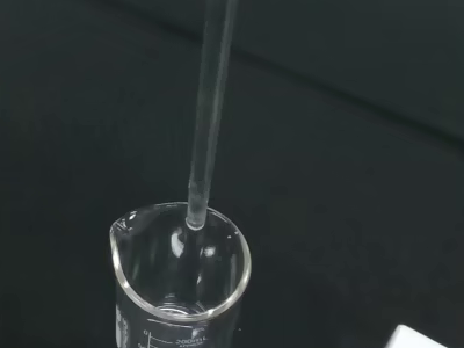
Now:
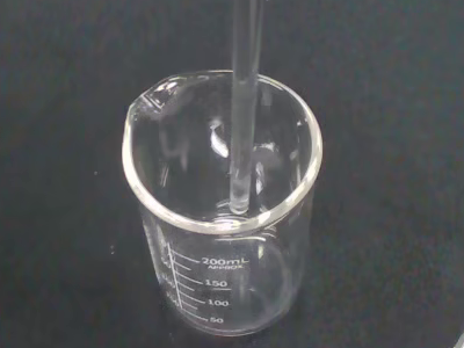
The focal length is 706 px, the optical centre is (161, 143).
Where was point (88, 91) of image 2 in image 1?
[50, 200]
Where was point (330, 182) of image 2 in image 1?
hidden
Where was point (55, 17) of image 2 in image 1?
[18, 136]
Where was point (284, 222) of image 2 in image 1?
[227, 313]
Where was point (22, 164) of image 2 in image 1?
out of view
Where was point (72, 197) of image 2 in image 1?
[43, 289]
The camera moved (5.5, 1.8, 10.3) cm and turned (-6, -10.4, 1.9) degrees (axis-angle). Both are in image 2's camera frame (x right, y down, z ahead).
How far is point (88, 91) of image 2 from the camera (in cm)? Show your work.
Match in image 1: (50, 200)
Lens distortion: small
Without the rotation = (50, 200) rotated by (6, 10.4, -1.9) degrees = (180, 127)
Disparity in x = 180 - 88 = 92 px
Pixels from centre = 180 - 161 = 19 px
Depth = (focal length · move right - pixels from centre · move ahead) / disparity = (706 · 5.5 - 19 · 10.3) / 92 = (3883 - 195.7) / 92 = 3687.3 / 92 = 40.1 cm
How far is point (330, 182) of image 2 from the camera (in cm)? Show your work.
Match in image 1: hidden, so can't triangulate
Depth by eye ≈ 34.4 cm
